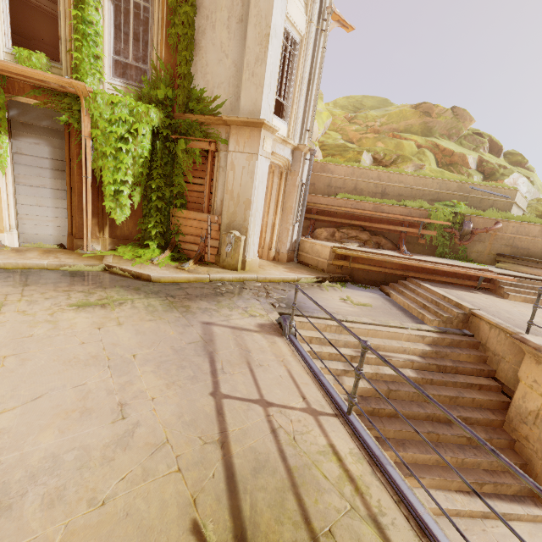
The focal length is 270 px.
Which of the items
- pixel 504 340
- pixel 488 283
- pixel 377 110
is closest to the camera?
pixel 504 340

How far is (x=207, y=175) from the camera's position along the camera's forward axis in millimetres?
8695

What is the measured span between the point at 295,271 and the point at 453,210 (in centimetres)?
795

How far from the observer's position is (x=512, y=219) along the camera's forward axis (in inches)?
470

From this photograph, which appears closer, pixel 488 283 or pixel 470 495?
pixel 470 495

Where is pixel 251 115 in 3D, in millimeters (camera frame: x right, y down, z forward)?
(-593, -4628, 8070)

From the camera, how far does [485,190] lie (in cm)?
1274

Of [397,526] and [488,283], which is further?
[488,283]

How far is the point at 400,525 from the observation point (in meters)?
2.20

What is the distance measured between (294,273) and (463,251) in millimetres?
7920

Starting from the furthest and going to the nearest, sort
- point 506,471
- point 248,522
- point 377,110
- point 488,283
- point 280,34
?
point 377,110
point 488,283
point 280,34
point 506,471
point 248,522

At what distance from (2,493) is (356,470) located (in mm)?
2915

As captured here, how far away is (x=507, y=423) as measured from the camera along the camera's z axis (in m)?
5.18

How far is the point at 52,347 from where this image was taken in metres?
3.81

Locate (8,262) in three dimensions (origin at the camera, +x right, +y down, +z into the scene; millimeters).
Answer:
(-6283, -213, 6496)

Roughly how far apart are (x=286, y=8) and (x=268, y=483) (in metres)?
11.1

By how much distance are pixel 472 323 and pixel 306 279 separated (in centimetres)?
466

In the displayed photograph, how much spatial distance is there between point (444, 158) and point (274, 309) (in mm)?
20020

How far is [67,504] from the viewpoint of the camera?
202 cm

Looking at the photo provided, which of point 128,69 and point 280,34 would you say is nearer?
point 280,34

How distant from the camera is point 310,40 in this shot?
9.37 meters

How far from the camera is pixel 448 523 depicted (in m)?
4.10

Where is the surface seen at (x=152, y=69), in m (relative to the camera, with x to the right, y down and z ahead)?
(-3.65, -6.20, 8.31)
